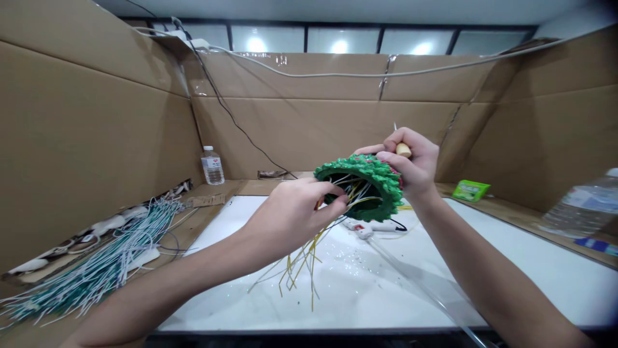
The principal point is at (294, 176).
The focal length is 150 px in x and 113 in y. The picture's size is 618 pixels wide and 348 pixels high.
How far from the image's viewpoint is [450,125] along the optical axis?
0.610m

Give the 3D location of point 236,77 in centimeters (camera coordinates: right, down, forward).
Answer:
(-20.6, -46.5, 53.6)

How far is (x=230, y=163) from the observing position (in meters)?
0.692

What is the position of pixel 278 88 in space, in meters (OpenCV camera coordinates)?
(-0.061, -0.423, 0.548)

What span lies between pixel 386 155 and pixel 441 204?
0.111 meters

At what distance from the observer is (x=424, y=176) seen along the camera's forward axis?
0.510 ft

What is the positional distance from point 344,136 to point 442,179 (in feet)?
1.825

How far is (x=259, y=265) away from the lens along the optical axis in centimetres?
12.0

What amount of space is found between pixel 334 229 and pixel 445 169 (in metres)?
0.700

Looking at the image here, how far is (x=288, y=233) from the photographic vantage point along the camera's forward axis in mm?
120

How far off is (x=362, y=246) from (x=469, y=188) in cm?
53.7

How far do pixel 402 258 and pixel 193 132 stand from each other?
81.9cm

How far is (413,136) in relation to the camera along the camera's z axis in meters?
0.165

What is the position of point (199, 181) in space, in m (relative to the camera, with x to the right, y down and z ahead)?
(-0.409, 0.026, 0.651)

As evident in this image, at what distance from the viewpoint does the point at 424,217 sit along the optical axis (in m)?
0.205

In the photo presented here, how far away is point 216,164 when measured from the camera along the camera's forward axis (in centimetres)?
62.1

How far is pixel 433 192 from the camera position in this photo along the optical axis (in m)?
0.185
